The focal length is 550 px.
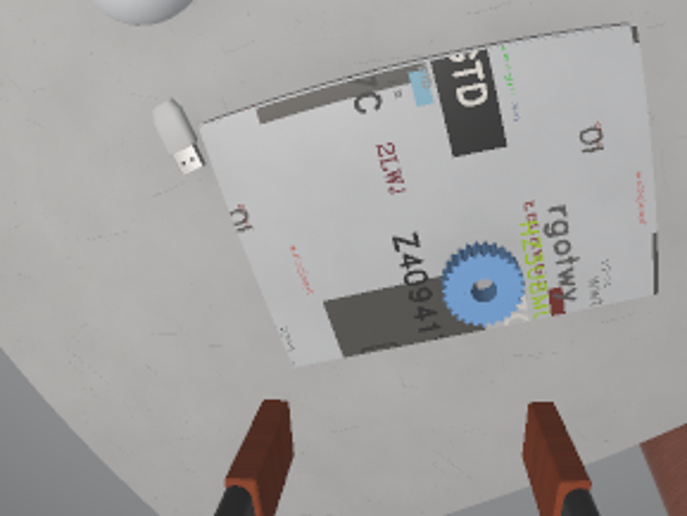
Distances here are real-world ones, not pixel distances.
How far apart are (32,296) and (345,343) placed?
8.06 inches

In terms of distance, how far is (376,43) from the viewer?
0.233 m

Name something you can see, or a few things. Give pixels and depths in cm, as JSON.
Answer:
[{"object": "book", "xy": [443, 181], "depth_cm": 24.1}, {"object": "gear", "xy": [483, 298], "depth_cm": 25.2}, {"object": "plug", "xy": [177, 136], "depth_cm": 25.4}]

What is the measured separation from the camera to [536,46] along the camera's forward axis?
0.210 metres

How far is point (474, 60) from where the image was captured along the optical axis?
0.710 ft

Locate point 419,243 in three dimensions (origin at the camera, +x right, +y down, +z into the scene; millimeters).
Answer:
(35, -7, 255)

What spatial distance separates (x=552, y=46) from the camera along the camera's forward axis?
209 mm

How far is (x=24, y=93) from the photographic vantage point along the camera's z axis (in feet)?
0.853

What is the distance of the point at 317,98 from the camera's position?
232 mm

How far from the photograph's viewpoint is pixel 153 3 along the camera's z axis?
195mm

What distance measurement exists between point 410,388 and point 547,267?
110mm

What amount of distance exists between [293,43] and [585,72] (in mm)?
128

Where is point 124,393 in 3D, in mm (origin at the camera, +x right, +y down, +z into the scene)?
(-146, 86, 340)

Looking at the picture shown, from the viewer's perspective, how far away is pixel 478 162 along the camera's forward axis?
0.771 feet
